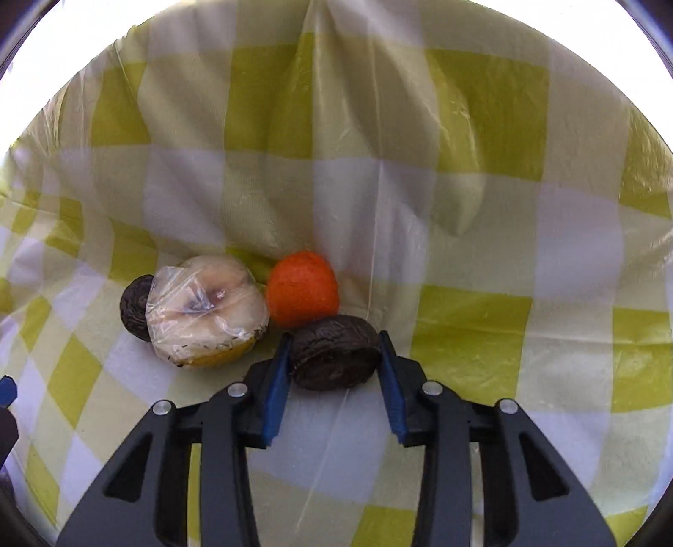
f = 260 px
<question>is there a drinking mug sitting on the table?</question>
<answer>no, there isn't</answer>
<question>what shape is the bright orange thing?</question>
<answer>it's roughly round, like a little ball.</answer>
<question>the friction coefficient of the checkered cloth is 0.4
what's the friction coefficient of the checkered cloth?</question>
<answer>the checkered cloth has a friction coefficient of 0.4.</answer>
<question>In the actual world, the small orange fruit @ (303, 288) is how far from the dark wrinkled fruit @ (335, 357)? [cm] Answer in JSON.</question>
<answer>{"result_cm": 3.1}</answer>
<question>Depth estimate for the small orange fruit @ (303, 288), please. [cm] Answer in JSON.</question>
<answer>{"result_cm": 10.7}</answer>
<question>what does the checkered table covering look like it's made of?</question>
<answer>shiny plastic or vinyl</answer>
